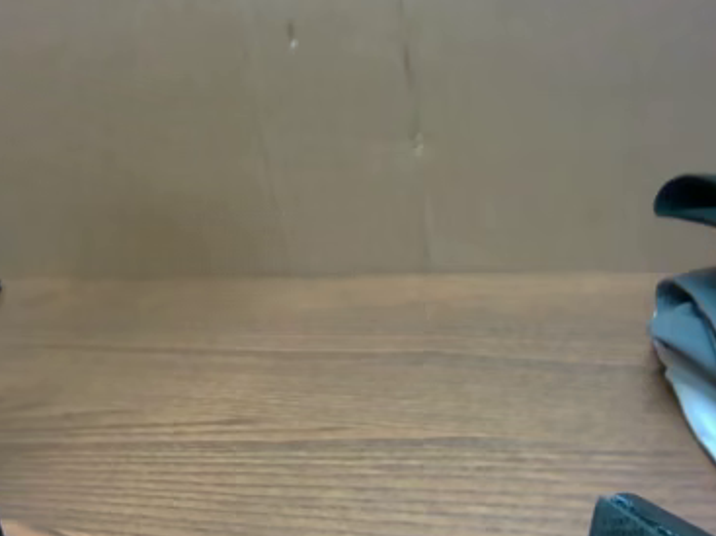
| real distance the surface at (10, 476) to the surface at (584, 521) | 362 millimetres |
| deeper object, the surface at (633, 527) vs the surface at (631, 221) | The surface at (631, 221) |
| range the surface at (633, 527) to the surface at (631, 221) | 538 millimetres |
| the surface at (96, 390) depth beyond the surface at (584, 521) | 167 millimetres |
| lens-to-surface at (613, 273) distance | 595 millimetres |
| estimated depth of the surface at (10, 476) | 406 millimetres |
